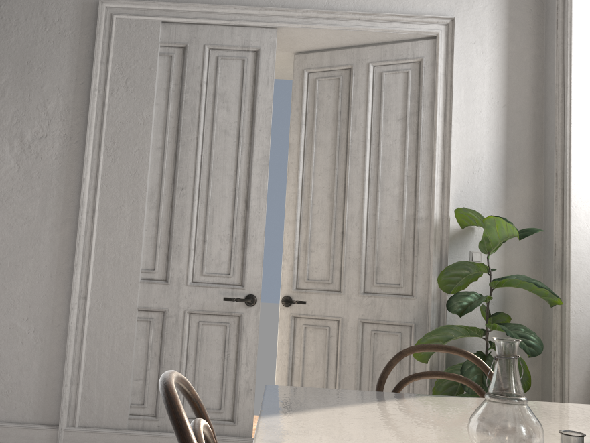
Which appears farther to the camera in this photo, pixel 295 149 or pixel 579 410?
pixel 295 149

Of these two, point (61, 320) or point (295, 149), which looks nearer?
point (61, 320)

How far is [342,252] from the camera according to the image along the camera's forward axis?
4.10m

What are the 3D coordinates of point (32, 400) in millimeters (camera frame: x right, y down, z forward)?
(-1657, 1129, 3698)

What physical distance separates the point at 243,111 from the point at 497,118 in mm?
1678

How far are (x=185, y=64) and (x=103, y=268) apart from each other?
146 cm

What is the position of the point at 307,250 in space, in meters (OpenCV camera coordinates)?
(0.08, 0.21, 4.19)

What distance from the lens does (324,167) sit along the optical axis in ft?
13.9

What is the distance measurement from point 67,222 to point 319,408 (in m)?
2.85

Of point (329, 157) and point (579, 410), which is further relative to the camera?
point (329, 157)

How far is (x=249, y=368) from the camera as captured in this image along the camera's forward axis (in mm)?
3764

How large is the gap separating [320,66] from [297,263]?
1.44 metres

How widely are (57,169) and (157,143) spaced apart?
67 centimetres

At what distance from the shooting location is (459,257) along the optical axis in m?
3.84

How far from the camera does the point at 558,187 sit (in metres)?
3.63

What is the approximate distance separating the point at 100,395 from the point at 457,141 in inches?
111

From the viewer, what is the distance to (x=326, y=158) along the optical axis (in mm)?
4237

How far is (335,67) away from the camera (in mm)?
4272

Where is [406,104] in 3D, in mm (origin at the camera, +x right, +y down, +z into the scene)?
(755, -797, 4065)

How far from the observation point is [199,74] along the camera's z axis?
13.0 feet

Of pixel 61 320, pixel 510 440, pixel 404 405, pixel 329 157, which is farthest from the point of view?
pixel 329 157

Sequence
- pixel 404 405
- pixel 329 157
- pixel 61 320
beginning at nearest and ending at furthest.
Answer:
pixel 404 405, pixel 61 320, pixel 329 157

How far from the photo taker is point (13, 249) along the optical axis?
3.80m
